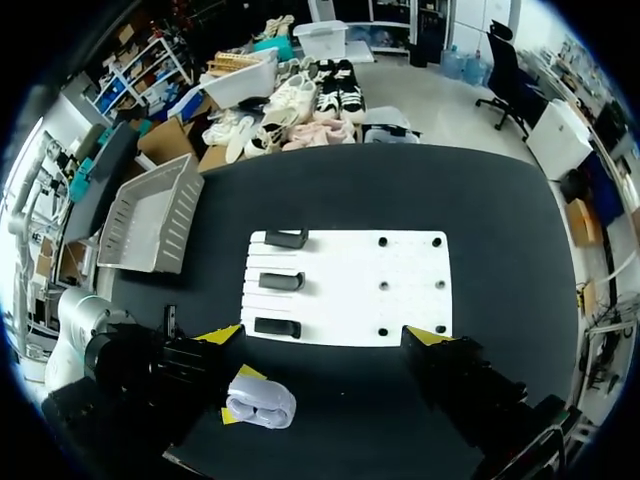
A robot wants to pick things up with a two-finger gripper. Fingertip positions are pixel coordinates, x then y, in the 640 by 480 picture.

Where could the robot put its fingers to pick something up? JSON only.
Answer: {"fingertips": [[285, 298], [286, 268]]}

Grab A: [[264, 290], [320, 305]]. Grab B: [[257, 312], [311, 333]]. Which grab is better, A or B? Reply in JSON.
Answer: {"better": "B", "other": "misses"}

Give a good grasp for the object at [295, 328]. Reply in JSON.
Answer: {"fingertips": [[281, 341], [283, 311]]}

